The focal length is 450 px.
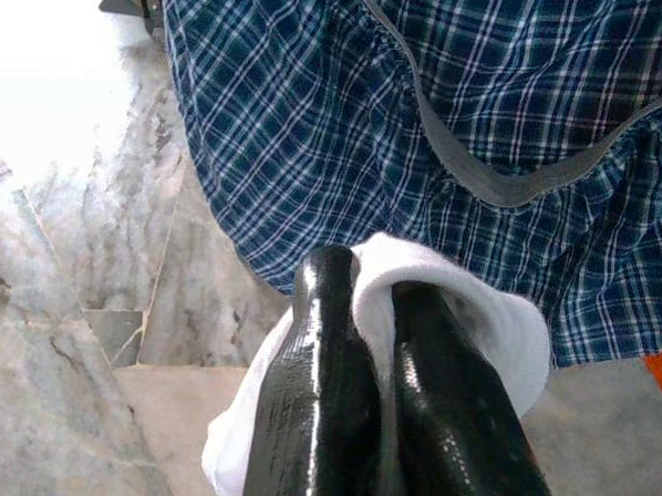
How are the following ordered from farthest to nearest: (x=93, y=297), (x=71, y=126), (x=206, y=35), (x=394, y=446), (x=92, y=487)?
(x=71, y=126), (x=93, y=297), (x=92, y=487), (x=206, y=35), (x=394, y=446)

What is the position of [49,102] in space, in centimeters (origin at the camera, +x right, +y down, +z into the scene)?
(-63.4, -32.8, 100.9)

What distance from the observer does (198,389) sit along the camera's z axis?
2.337ft

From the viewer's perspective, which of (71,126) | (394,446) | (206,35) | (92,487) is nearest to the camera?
(394,446)

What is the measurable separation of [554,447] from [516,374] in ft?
2.53

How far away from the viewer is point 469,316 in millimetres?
75

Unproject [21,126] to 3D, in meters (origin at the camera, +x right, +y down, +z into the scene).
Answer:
(-0.663, -0.260, 0.961)

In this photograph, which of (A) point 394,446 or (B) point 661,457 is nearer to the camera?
(A) point 394,446

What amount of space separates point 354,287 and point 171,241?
83.2 centimetres

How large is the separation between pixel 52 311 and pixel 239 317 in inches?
12.23

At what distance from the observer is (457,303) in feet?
0.24

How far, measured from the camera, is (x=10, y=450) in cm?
63.9

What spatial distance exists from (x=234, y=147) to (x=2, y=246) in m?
0.77

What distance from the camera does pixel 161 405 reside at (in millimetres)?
694

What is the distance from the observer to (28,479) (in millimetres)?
622

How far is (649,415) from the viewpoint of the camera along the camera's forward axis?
30.16 inches

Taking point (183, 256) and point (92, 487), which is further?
point (183, 256)

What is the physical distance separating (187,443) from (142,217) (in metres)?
0.43

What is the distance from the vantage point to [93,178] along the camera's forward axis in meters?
0.91

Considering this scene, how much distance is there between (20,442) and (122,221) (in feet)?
1.29

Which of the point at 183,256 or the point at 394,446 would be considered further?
the point at 183,256

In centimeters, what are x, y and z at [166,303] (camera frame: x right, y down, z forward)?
(-28.5, 9.7, 78.1)

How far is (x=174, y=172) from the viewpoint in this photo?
3.080ft
